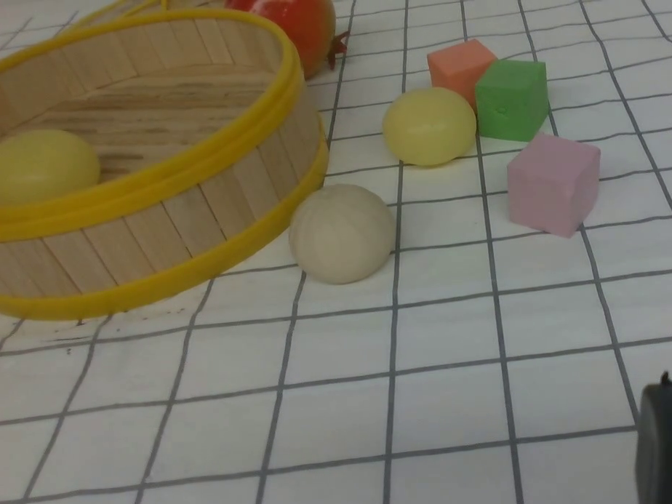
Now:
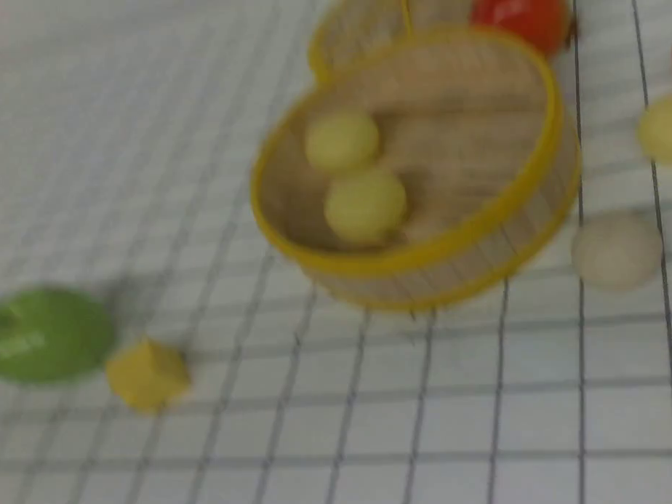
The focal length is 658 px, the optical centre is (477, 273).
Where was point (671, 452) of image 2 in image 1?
[379, 458]
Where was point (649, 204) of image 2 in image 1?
[391, 202]
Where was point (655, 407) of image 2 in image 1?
[365, 403]
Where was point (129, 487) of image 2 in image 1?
out of view
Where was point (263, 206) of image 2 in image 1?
out of view
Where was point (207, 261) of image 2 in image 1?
out of view
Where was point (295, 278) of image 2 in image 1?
out of view
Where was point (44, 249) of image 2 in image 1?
out of view
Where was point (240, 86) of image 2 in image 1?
out of view
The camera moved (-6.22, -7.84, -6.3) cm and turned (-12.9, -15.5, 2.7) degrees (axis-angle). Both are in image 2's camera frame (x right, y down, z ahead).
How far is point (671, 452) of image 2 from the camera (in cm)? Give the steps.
In image 1: (379, 458)
Lens distortion: small
With the camera's turn undone = (379, 458) rotated by (12.9, 15.5, -2.7) degrees = (564, 304)
Shift in y = 304 - 452 = -148 px
Pixels from centre = 304 - 273 = 31 px
Depth = (focal length * move down - pixels from centre * move ahead) / shift = (658 * (-7.84) - 31 * (-6.3)) / (-148) = (-5158.72 - (-195.3)) / (-148) = -4963.42 / (-148) = 33.5 cm
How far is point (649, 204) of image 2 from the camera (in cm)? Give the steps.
In image 1: (391, 202)
Lens distortion: small
With the camera's turn undone = (391, 202) rotated by (12.9, 15.5, -2.7) degrees = (564, 45)
Shift in y = 45 - 204 = -159 px
Pixels from centre = 45 - 273 = -228 px
Depth = (focal length * move down - pixels from centre * move ahead) / shift = (658 * (-7.84) - (-228) * (-6.3)) / (-159) = (-5158.72 - 1436.4) / (-159) = -6595.12 / (-159) = 41.5 cm
